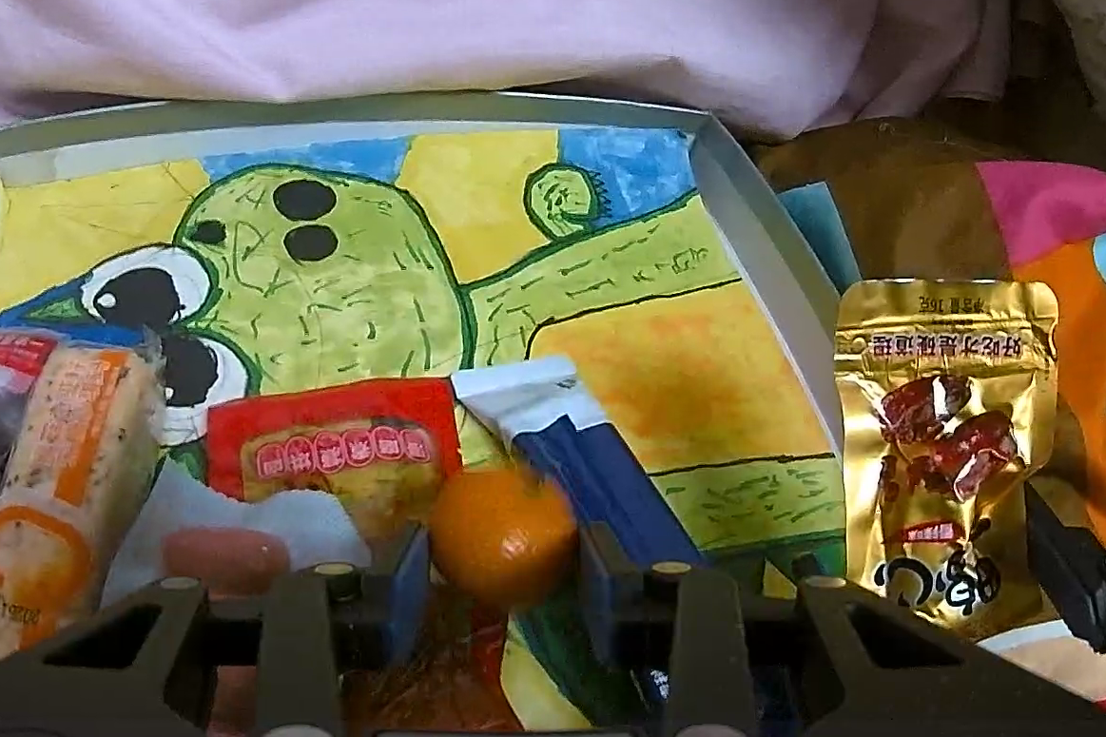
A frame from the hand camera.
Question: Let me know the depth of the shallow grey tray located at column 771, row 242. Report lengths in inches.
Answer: Close to 11.1 in.

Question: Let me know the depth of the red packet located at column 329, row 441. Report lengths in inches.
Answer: Close to 8.0 in.

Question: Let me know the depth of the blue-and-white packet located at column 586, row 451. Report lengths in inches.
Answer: Close to 8.2 in.

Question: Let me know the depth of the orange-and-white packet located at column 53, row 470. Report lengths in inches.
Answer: Close to 6.1 in.

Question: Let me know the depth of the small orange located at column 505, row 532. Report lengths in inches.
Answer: Close to 5.5 in.

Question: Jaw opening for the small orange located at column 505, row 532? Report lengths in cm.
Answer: 3.1 cm, roughly.

